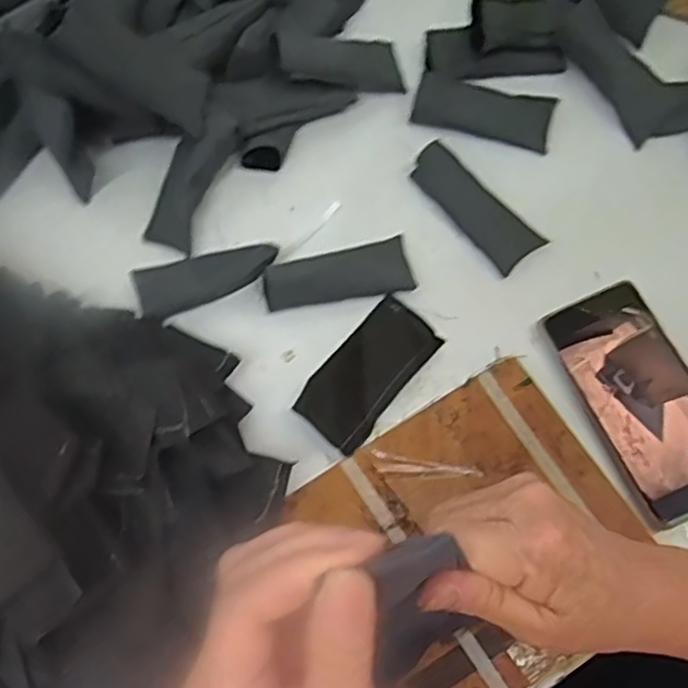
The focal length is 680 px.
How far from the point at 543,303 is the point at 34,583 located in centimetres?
38.1

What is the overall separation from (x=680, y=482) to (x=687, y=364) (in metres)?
0.085

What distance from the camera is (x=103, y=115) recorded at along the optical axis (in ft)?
1.649

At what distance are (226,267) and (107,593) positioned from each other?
24.1 centimetres

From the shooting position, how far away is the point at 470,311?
0.489 meters

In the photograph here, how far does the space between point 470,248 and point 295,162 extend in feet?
0.485

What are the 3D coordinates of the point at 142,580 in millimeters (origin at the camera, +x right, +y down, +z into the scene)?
(-114, 134, 365)

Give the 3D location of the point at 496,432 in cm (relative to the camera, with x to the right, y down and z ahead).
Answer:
(9.9, 6.1, 44.4)

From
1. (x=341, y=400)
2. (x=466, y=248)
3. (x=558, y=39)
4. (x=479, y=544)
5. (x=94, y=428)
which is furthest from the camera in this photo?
(x=558, y=39)

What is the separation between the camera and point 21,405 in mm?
392

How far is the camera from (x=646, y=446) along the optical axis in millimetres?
439

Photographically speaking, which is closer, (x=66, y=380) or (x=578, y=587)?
(x=578, y=587)

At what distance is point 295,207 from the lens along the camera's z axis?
1.719ft

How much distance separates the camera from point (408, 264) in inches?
19.80

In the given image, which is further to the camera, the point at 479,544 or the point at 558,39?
the point at 558,39

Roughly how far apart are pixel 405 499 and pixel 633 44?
1.332 feet

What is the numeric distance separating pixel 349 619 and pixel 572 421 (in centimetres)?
30.2

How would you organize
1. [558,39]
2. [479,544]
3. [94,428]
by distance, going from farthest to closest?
[558,39] > [94,428] > [479,544]

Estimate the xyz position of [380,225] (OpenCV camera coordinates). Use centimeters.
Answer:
(2.5, -8.0, 51.4)

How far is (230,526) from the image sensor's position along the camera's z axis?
387mm

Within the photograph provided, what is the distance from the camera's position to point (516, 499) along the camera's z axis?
268mm

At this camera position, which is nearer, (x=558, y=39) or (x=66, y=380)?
(x=66, y=380)

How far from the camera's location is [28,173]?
0.531 m
